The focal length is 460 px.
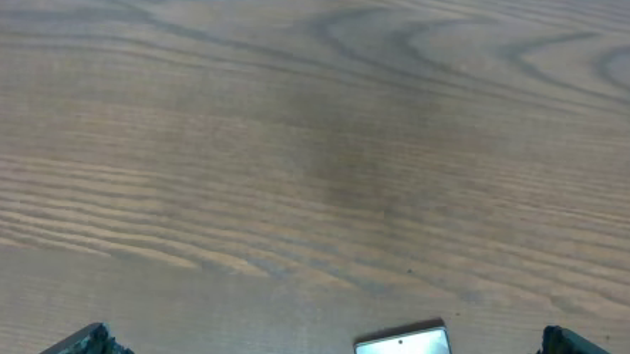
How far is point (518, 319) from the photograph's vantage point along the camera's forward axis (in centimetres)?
37.5

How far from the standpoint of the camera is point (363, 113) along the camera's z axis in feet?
1.45

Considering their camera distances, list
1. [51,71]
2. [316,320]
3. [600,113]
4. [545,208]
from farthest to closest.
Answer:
[51,71] → [600,113] → [545,208] → [316,320]

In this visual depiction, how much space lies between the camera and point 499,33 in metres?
0.47

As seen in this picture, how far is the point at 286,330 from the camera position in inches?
14.91

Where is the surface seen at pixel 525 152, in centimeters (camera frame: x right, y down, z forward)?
(19.8, -2.3, 42.4)

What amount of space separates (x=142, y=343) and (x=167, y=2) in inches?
13.21

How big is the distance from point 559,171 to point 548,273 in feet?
0.32

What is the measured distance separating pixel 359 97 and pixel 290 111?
6.7 cm

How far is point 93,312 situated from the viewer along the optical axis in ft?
1.28

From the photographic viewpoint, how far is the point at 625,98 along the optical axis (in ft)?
1.44

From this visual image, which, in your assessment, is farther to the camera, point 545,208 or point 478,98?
point 478,98

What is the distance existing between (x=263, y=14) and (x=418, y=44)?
16.1 centimetres

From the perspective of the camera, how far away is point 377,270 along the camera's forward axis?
39.2cm

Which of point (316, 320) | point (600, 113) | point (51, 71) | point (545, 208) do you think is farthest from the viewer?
point (51, 71)

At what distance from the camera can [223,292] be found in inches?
15.37

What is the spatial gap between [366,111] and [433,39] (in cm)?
10.9

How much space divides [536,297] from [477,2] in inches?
12.05

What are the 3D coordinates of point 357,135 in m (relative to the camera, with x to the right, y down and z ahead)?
(0.041, -0.039, 0.434)

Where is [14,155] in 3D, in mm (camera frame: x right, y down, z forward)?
(-274, -19, 437)

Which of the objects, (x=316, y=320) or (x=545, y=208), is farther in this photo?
(x=545, y=208)

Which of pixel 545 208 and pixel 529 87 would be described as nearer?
pixel 545 208

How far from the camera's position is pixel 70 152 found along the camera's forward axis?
1.433ft
